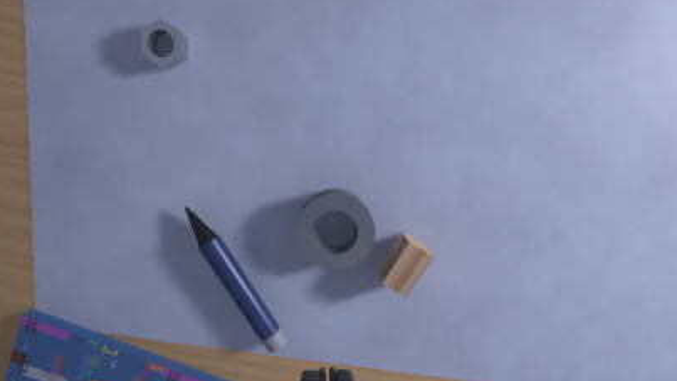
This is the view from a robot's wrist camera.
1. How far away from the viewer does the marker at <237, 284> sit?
28.9 cm
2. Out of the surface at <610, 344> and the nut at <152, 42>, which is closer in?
The nut at <152, 42>
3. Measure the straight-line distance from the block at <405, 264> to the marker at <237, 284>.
12.3 cm
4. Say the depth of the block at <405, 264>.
27.9 cm
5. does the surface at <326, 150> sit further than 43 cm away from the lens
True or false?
False
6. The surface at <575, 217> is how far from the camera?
30.1 cm
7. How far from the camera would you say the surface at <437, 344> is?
31.9 cm
